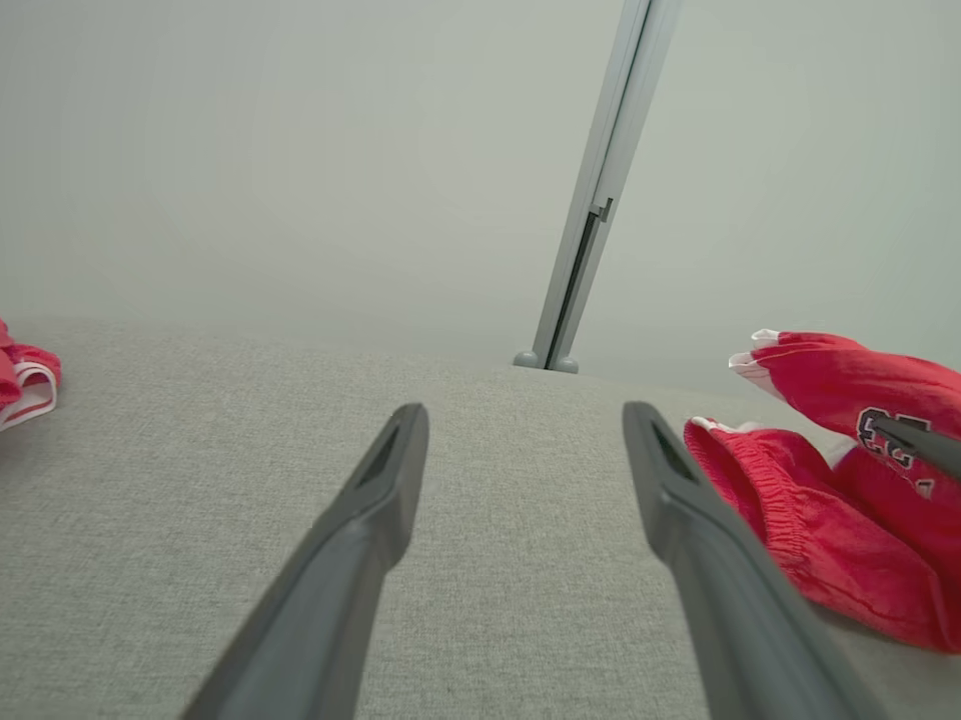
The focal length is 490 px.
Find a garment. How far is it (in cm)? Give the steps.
Position in the image: (894, 548)
Opposite edges: (824, 605), (915, 359)
Size in the image = √((915 - 824)² + (605 - 359)²) = 262 px
Physical size ≈ 14.2 cm
Depth = focal length · physical size / size in the image = 490 · 14.2 / 262 = 26.6 cm
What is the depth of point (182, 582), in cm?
20.1
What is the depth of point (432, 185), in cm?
65.8
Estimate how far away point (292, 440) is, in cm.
29.1
